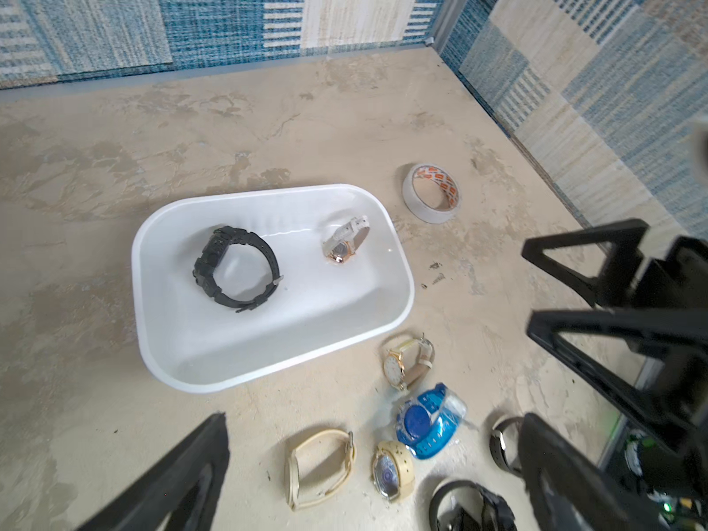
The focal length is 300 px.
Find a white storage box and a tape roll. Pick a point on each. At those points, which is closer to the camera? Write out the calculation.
White storage box: at (208, 347), depth ≈ 28.2 cm
Tape roll: at (432, 214), depth ≈ 42.7 cm
Compare the depths: 28.2 < 42.7
Closer: white storage box
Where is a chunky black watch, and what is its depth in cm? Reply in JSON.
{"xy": [228, 236], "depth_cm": 28.9}
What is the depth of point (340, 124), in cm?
46.4
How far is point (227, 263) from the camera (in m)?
0.318
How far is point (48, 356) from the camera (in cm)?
24.5
